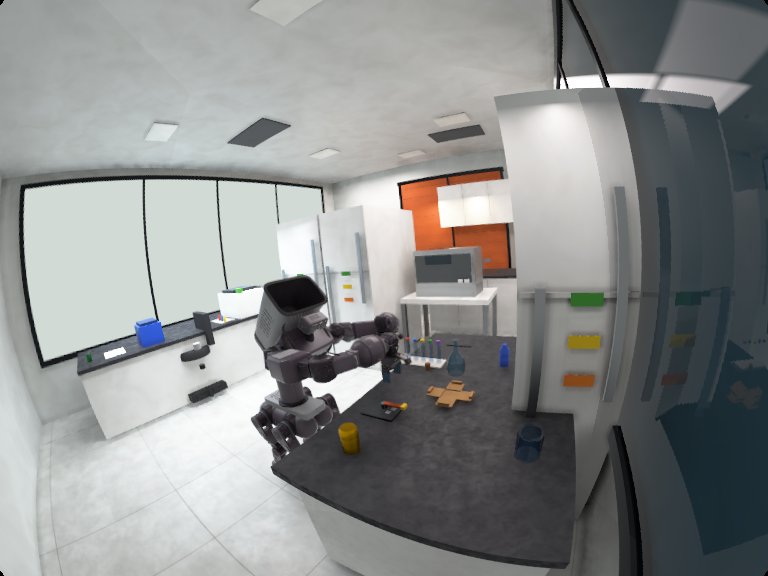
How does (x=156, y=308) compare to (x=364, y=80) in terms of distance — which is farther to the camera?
(x=156, y=308)

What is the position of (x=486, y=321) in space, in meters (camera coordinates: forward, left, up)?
(3.210, -1.202, -0.393)

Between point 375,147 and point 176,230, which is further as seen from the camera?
point 375,147

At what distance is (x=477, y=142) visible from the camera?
4229 mm

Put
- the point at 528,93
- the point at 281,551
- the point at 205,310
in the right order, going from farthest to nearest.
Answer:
1. the point at 205,310
2. the point at 281,551
3. the point at 528,93

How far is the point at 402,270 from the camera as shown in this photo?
12.723ft

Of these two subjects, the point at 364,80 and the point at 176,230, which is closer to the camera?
the point at 364,80

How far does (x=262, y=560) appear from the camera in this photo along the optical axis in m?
0.930

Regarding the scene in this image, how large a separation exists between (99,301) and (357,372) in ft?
11.776

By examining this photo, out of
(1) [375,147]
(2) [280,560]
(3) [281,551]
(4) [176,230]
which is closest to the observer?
(2) [280,560]

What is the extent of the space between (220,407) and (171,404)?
0.607m

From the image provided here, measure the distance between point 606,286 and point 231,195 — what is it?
5065 millimetres

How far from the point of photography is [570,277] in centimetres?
88.9

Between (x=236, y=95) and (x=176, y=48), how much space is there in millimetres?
928

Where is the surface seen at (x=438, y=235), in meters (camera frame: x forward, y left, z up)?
(5.379, -1.044, 1.006)

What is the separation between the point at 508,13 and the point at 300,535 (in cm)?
355.3

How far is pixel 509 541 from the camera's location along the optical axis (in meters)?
0.478

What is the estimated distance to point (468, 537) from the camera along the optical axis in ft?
1.719

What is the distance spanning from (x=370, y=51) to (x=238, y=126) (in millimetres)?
1836

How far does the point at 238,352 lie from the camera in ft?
10.658

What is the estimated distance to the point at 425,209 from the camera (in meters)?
5.407

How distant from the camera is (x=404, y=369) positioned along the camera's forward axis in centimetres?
164.9

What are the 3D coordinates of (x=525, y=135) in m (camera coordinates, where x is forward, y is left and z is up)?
(0.867, -0.522, 0.562)
